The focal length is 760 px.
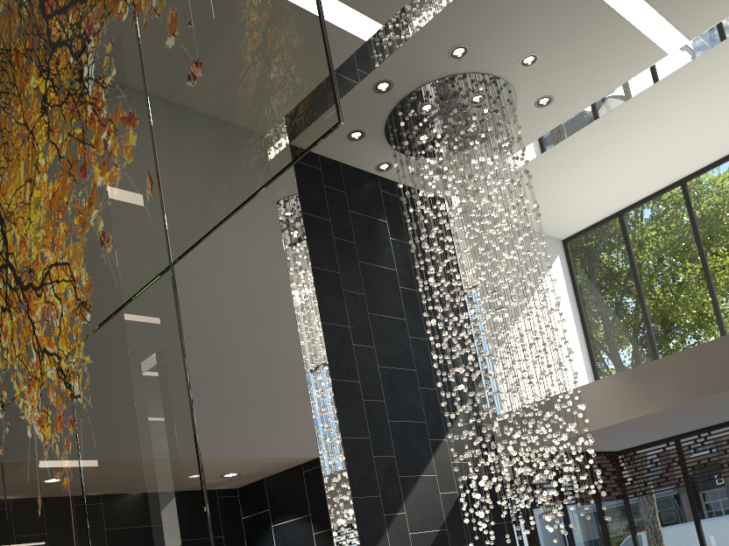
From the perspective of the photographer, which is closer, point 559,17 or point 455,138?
point 559,17

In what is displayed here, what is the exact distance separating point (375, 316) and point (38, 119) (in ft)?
19.6

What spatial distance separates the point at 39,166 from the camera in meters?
1.83

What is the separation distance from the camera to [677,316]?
978cm

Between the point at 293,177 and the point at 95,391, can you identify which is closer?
the point at 95,391

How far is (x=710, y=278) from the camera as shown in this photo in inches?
377

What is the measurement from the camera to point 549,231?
10.9 m

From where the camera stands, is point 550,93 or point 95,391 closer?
point 95,391

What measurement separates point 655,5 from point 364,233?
320cm

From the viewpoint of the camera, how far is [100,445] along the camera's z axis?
1.48 metres

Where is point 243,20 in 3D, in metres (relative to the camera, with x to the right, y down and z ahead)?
(-0.18, -0.37, 1.27)

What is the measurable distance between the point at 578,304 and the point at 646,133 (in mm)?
2694

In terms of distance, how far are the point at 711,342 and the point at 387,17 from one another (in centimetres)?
404

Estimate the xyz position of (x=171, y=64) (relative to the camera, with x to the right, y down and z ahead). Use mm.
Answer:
(-331, -346, 1425)

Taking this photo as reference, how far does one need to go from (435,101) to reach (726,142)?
157 inches

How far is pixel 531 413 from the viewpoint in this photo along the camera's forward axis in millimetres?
6988

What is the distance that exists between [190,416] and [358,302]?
6.39 m

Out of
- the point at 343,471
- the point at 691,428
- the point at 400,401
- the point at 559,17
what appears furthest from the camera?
the point at 691,428

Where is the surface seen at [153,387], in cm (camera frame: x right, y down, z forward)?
(-38, 20, 135)

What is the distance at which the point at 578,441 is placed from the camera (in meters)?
6.46

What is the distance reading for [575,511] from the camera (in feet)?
29.0

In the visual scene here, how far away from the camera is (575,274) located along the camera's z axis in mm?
10979

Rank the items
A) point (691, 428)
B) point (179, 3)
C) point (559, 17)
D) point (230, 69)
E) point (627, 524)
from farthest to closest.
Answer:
point (627, 524)
point (691, 428)
point (559, 17)
point (179, 3)
point (230, 69)
